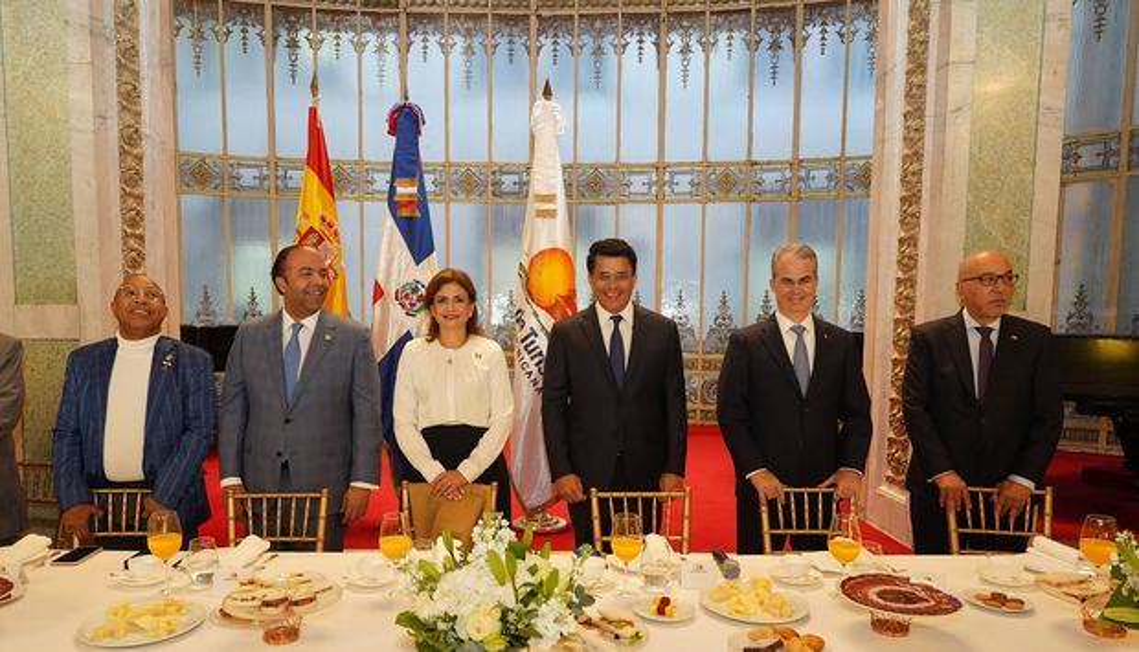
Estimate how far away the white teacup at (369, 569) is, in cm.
200.9
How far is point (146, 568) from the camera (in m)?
2.000
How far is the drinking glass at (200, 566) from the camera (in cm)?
195.6
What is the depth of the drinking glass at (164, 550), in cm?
189.7
